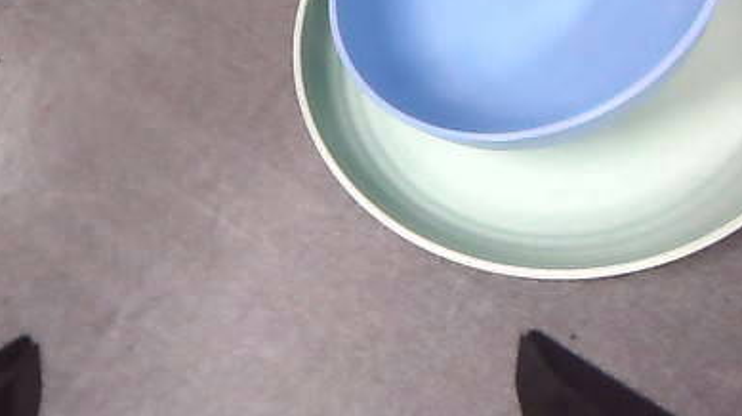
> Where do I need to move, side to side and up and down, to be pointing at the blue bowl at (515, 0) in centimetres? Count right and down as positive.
(9.8, -0.3)
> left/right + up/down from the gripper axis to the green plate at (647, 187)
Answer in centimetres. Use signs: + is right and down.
(13.4, 5.3)
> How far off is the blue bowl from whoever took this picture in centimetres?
35.6
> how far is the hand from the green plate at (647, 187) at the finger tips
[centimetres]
23.4
